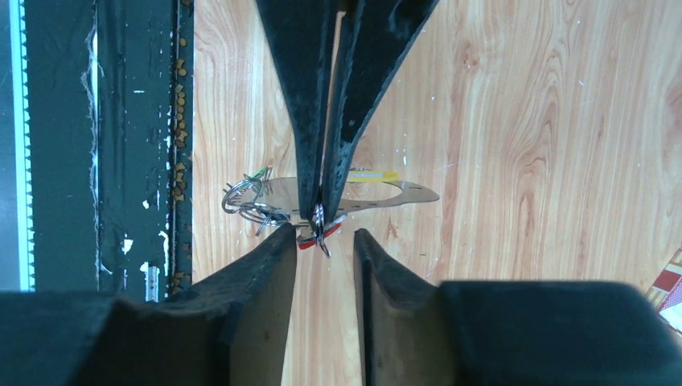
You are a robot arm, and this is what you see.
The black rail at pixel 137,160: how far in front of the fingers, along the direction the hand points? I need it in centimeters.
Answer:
Approximately 14.6 centimeters.
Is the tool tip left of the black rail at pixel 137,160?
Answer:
No.
